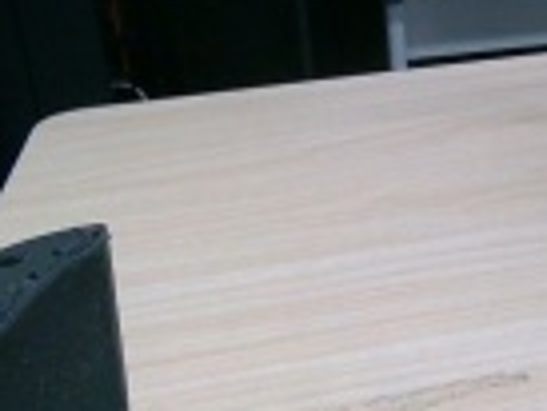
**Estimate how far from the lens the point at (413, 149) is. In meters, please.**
Around 0.407 m.

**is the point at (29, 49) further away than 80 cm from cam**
Yes.

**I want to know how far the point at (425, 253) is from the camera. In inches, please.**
Around 12.4 in.

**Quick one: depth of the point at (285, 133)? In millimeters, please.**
Around 445 mm.

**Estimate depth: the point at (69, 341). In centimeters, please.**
Around 8.3 cm.

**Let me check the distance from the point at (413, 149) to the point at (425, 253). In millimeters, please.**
Around 103 mm.

